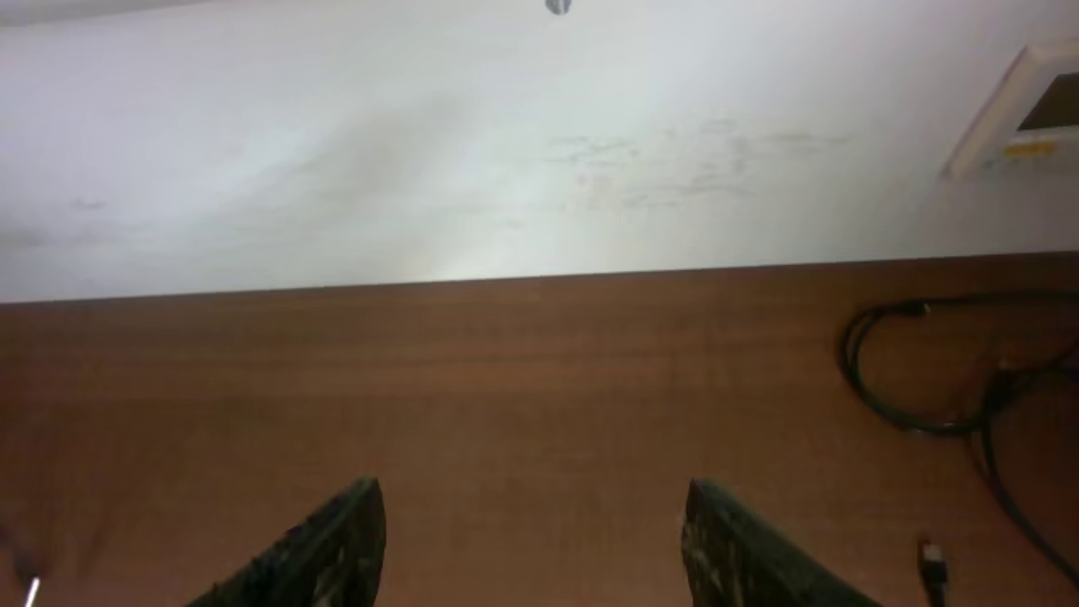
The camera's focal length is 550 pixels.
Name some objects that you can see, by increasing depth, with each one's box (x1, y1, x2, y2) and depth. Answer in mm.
black cable: [919, 540, 949, 607], 449 mm
black cable: [838, 290, 1079, 590], 524 mm

